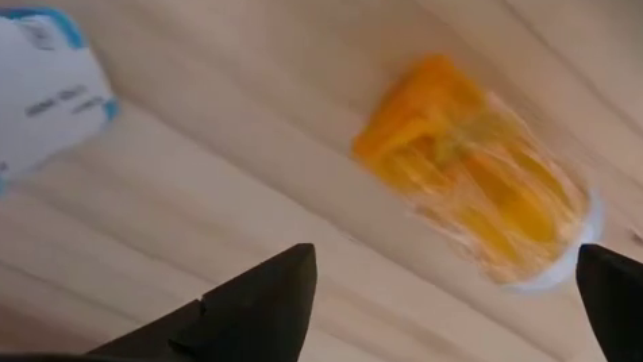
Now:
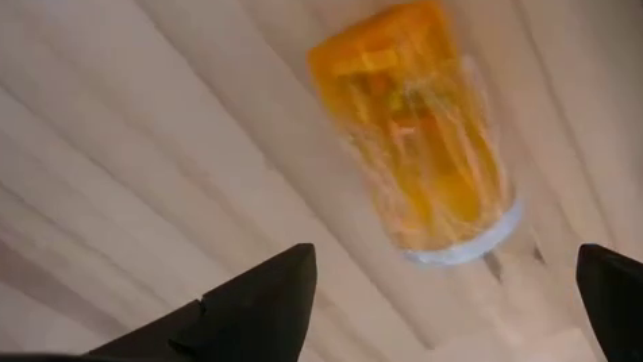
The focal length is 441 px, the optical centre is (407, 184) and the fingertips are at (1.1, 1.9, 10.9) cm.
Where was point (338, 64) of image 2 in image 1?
[383, 141]
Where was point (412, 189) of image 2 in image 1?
[484, 229]
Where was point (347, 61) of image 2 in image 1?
[387, 140]
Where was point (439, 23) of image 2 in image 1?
[455, 77]
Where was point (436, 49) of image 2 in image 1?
[463, 98]
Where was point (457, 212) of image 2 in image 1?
[533, 236]
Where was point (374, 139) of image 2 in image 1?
[433, 198]
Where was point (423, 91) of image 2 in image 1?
[459, 138]
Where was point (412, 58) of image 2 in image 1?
[442, 114]
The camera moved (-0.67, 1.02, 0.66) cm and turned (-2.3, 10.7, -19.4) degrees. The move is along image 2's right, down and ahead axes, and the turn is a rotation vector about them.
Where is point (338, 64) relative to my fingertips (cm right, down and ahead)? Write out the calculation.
Match in image 1: (383, 141)
Lens distortion: small
Corrected for the turn = (383, 141) rotated by (2.3, -10.7, 19.4) degrees = (319, 102)
Disparity in y = 102 − 64 = 38 px
Pixels from centre = 102 − 184 = -82 px
Depth = (focal length × move down − pixels from centre × move ahead) / disparity = (441 × 1.02 − (-82) × 0.66) / 38 = (449.82 − (-54.12)) / 38 = 503.94 / 38 = 13.3 cm
Right of the camera = (x − centre x) × depth / focal length = (338 − 407) × 13.3 / 441 = -2.1 cm
Down from the camera = (y − centre y) × depth / focal length = (64 − 184) × 13.3 / 441 = -3.6 cm
Offset = (right, down, depth) − fingertips = (-2.1, -3.6, 13.3) − (1.1, 1.9, 10.9) = (-3.2, -5.5, 2.4) cm
Between the fingers? no
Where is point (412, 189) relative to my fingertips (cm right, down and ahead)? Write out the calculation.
Match in image 1: (484, 229)
Lens distortion: small
Corrected for the turn = (484, 229) rotated by (2.3, -10.7, 19.4) degrees = (386, 220)
Disparity in y = 220 − 189 = 31 px
Pixels from centre = 220 − 184 = 36 px
Depth = (focal length × move down − pixels from centre × move ahead) / disparity = (441 × 1.02 − 36 × 0.66) / 31 = (449.82 − 23.76) / 31 = 426.06 / 31 = 13.7 cm
Right of the camera = (x − centre x) × depth / focal length = (412 − 407) × 13.7 / 441 = 0.2 cm
Down from the camera = (y − centre y) × depth / focal length = (189 − 184) × 13.7 / 441 = 0.2 cm
Offset = (right, down, depth) − fingertips = (0.2, 0.2, 13.7) − (1.1, 1.9, 10.9) = (-0.9, -1.7, 2.8) cm
Between the fingers? no
